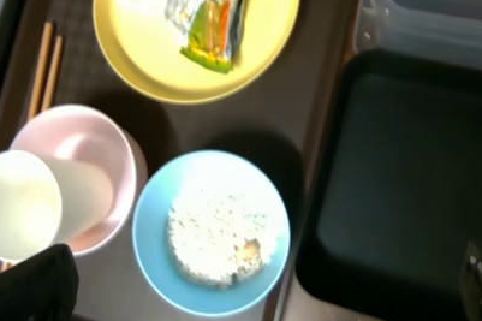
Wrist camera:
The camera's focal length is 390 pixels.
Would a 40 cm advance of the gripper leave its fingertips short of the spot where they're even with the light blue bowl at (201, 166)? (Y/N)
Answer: N
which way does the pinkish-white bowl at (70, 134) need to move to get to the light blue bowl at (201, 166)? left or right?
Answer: right
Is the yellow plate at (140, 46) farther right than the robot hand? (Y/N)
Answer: N
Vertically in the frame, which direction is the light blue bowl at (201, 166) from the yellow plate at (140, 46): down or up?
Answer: down
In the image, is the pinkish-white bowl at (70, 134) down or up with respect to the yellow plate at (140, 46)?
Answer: down
